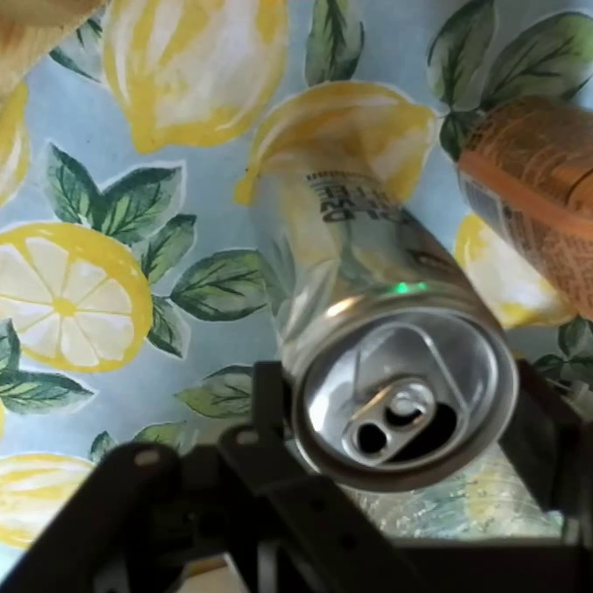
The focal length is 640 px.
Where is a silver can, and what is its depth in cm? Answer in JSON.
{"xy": [395, 352], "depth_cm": 14.6}
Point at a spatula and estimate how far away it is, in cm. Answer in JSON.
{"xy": [10, 31], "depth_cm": 23.0}
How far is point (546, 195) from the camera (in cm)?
20.6
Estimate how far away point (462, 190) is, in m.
0.281
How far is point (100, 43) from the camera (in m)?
0.244
